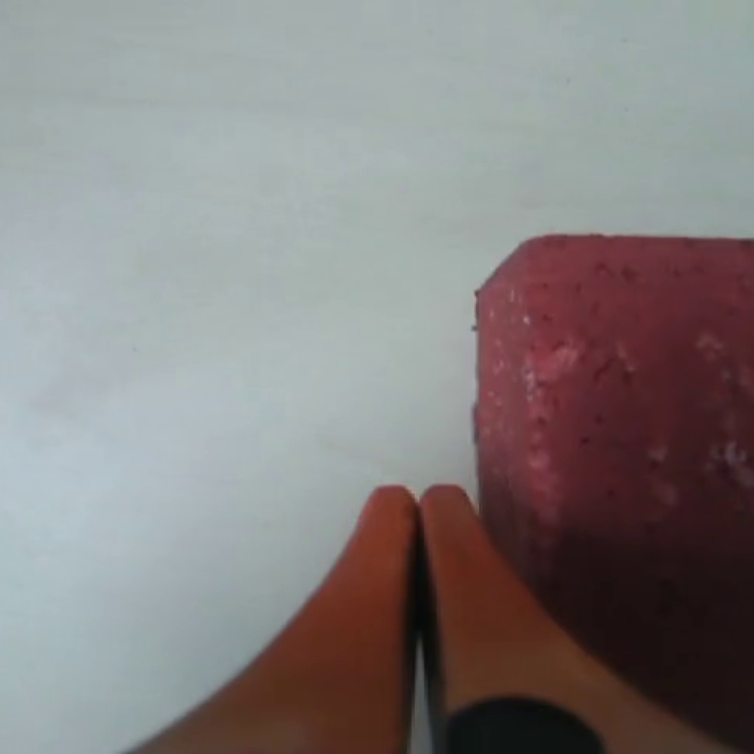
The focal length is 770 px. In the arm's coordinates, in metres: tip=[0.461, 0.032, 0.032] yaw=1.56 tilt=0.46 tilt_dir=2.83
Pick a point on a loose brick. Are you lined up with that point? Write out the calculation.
Loose brick: at (695, 473)
Where the gripper would land: (381, 506)
Offset right in the picture: about 0.033 m
Offset up in the picture: about 0.013 m
Picture right, in the arm's axes = (cos(yaw), sin(yaw)) = (cos(1.56), sin(1.56)) = (0.011, 1.000)
Picture up, in the arm's axes = (-sin(yaw), cos(yaw)) = (-1.000, 0.011)
Move = offset right * picture right + offset up * picture up = 0.033 * (0.011, 1.000) + 0.013 * (-1.000, 0.011) = (-0.013, 0.033) m
Target = tip + move = (0.461, 0.032) + (-0.013, 0.033) = (0.448, 0.065) m
Length of the move = sqrt((-0.013)^2 + 0.033^2) = 0.035 m
Lined up (within 0.02 m)? 0.035 >= 0.02, so no
